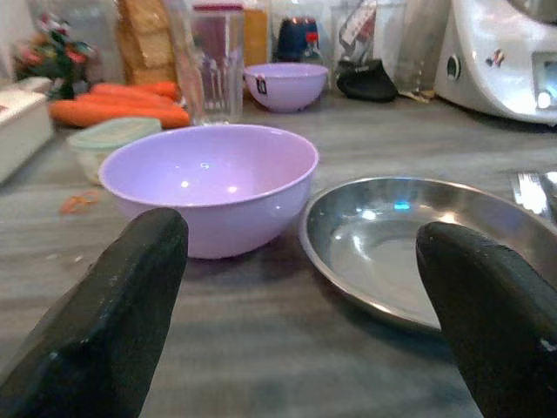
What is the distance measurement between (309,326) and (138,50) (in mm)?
612

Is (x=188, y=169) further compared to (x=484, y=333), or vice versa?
(x=188, y=169)

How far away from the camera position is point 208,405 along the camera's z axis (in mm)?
153

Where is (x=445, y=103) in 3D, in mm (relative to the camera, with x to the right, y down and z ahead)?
(286, -185, 615)

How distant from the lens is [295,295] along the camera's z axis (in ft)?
0.687

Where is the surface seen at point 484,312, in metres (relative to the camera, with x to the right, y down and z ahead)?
(0.041, 0.021, 0.071)

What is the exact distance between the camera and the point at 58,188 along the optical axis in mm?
343

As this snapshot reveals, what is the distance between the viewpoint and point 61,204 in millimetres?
314

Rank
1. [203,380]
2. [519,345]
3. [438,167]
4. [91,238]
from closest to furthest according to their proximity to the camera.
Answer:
1. [519,345]
2. [203,380]
3. [91,238]
4. [438,167]

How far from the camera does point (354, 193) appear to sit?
26.5 centimetres

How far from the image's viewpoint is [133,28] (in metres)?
0.599

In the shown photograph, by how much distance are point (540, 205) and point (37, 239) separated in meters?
0.391

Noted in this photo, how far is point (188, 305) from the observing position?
0.672 feet

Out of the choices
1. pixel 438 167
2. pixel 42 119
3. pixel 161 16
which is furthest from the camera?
pixel 161 16

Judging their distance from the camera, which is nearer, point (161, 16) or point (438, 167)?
point (438, 167)

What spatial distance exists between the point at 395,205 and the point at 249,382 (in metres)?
0.166

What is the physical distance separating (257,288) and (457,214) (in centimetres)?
15.1

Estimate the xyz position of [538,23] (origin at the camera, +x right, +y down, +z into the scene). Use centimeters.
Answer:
(35.2, -25.5, 48.2)

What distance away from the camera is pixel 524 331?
6.1cm

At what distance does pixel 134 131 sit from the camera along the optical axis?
0.358 meters

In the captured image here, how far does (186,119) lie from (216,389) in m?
0.406

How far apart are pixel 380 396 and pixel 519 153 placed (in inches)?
14.51

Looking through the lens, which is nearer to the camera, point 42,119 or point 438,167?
point 438,167
